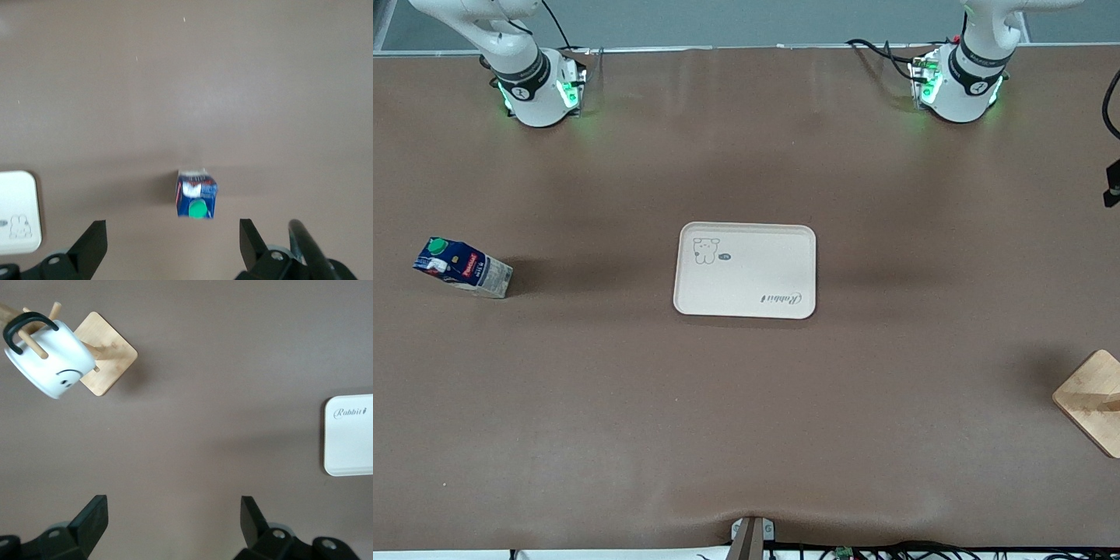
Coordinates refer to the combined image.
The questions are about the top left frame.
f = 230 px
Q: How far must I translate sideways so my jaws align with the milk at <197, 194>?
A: 3.0 cm right
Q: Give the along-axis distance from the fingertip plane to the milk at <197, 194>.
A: 23.5 cm
